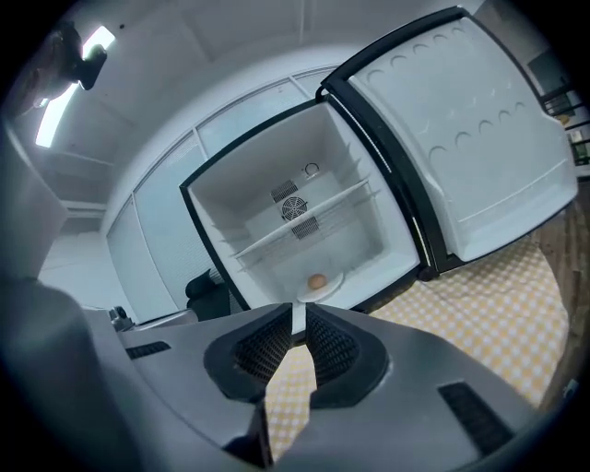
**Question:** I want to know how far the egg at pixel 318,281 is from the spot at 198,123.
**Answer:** ~173.6 cm

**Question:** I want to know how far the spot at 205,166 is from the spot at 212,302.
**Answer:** ~98.4 cm

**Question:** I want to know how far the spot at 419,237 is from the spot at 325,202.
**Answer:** ~21.4 cm

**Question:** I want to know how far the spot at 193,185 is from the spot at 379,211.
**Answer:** ~44.6 cm

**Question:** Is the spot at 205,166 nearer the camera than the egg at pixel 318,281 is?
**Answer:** Yes

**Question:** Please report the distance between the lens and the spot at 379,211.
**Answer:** ~30.6 cm

